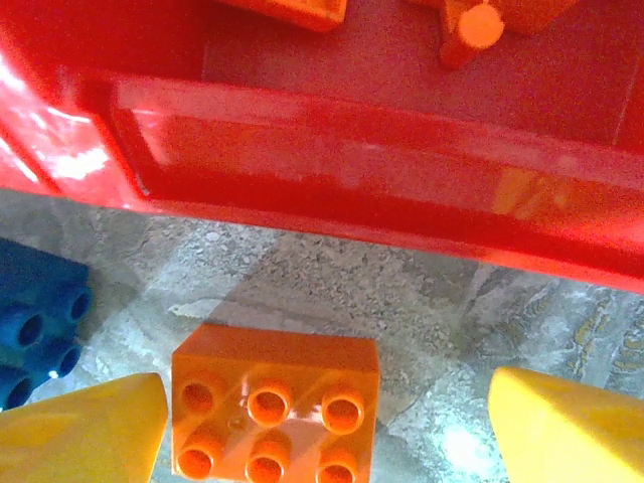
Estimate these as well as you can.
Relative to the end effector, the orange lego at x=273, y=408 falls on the left.
